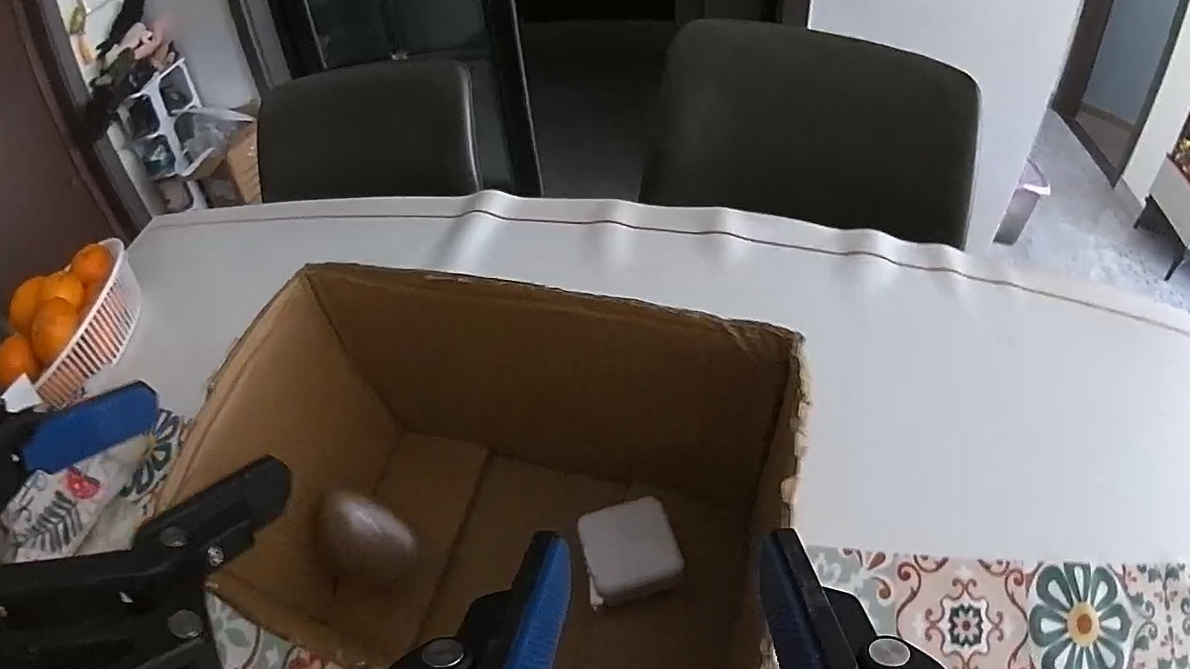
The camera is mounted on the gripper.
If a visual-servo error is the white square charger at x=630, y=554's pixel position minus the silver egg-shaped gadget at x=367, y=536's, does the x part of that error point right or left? right
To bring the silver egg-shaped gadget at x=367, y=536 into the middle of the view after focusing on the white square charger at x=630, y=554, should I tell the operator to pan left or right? left
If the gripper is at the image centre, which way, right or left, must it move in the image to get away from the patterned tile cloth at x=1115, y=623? left
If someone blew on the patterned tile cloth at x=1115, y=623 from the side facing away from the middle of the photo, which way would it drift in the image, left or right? left
